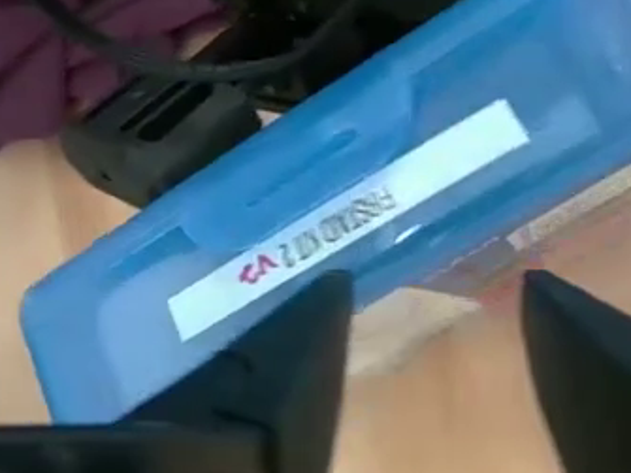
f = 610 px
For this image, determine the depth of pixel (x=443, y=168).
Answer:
106 millimetres
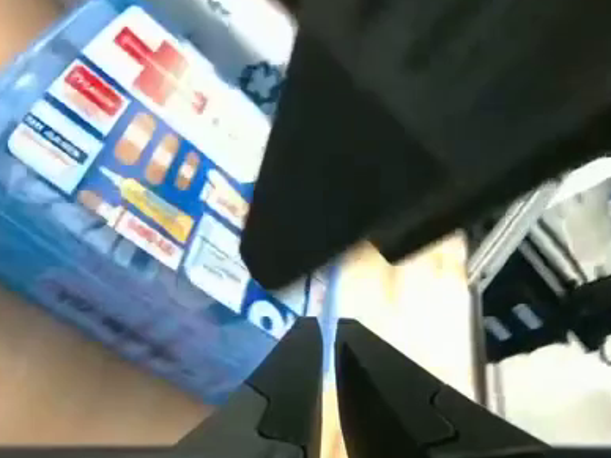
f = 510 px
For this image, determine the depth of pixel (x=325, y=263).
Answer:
83 millimetres
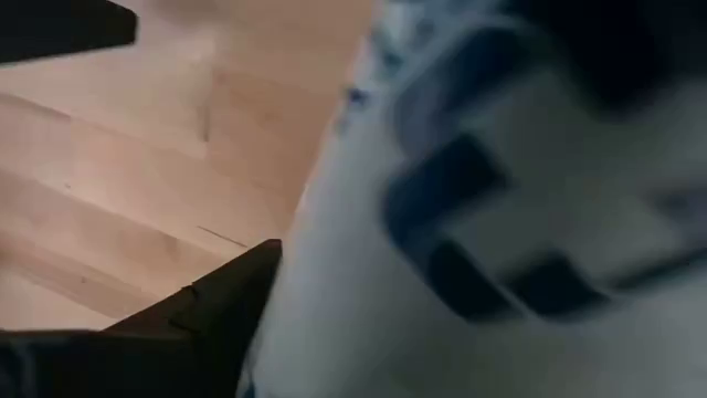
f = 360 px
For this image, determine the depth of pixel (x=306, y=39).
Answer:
132 millimetres
